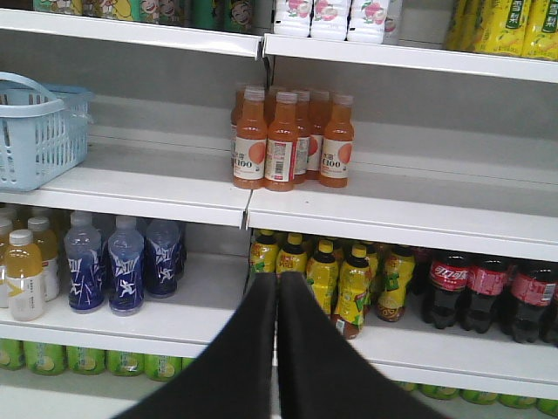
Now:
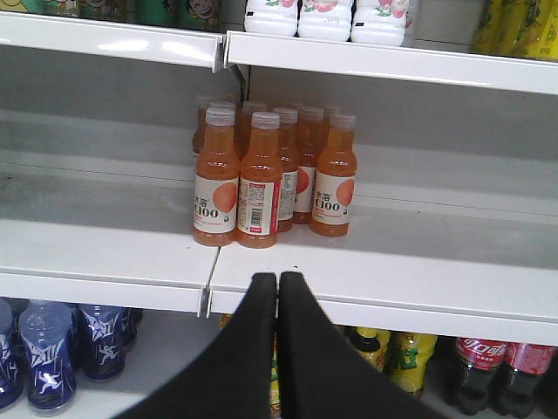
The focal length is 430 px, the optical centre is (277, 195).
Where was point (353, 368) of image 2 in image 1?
on the gripper
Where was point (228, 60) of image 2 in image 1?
[265, 53]
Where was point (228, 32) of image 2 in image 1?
[265, 34]
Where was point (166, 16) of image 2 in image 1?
[214, 22]
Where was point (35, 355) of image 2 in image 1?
[118, 267]
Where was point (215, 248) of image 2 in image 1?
[249, 190]
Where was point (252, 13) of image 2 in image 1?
[279, 22]
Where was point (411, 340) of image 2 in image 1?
[394, 267]
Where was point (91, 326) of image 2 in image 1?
[155, 252]
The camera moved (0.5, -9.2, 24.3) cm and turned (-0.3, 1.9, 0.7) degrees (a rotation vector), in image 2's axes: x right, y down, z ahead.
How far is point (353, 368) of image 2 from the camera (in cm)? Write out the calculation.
In image 1: it moves with the camera, so can't triangulate
Depth ~ 7.2 cm
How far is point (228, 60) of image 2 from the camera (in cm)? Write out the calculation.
In image 1: (265, 53)
Lens distortion: small
Corrected for the turn = (265, 53) rotated by (0.3, -1.9, -0.7) degrees = (249, 51)
Disparity in x = 249 - 228 = 21 px
Pixels from centre = 249 - 277 = -28 px
Depth = (focal length * move right - pixels from centre * move ahead) / disparity = (430 * 0.5 - (-28) * 24.3) / 21 = (215 - (-680.4)) / 21 = 895.4 / 21 = 42.6 cm
